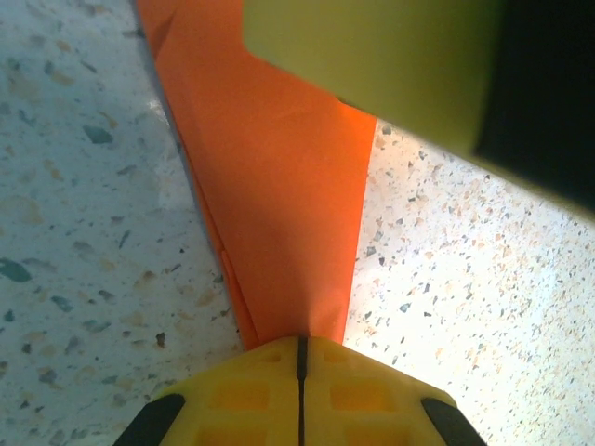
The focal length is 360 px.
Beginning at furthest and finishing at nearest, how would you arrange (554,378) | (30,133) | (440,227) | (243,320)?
1. (554,378)
2. (440,227)
3. (243,320)
4. (30,133)

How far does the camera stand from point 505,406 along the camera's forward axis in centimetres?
16.6

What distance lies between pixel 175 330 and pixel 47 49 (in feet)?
0.18

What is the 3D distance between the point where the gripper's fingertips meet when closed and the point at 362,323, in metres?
0.02

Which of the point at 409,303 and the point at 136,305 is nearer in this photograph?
the point at 136,305

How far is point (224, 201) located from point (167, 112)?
0.064 feet

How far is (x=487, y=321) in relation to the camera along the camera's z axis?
0.14 m

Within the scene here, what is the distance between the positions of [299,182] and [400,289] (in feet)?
0.17

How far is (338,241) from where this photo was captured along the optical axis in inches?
3.50

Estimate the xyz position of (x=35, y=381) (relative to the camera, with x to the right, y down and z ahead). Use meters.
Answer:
(-0.048, 0.029, 0.066)

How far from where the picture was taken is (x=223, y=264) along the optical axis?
0.253 feet

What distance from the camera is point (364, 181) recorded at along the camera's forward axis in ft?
0.29

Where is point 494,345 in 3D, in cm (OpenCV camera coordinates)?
(8.0, 5.0, 14.6)

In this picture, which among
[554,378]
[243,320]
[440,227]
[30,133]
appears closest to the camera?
[30,133]

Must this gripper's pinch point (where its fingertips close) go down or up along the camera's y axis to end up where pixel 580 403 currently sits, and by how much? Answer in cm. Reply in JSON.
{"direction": "down", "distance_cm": 7.5}

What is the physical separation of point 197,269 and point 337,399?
1.51 inches

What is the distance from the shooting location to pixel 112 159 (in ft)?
0.20

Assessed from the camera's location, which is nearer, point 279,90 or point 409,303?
point 279,90

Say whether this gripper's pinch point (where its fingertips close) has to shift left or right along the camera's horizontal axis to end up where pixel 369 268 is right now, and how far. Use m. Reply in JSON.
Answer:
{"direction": "right", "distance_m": 0.019}

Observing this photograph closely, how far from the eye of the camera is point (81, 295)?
6.6cm

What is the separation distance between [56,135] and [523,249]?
0.15 metres

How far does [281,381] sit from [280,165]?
42 millimetres

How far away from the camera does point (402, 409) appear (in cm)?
5.9

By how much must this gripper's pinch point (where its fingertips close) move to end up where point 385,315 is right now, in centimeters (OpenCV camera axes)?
(2.5, -0.6, 1.5)

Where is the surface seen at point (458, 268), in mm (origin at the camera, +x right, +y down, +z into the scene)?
(54, 15, 120)

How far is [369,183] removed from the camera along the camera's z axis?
9.2 centimetres
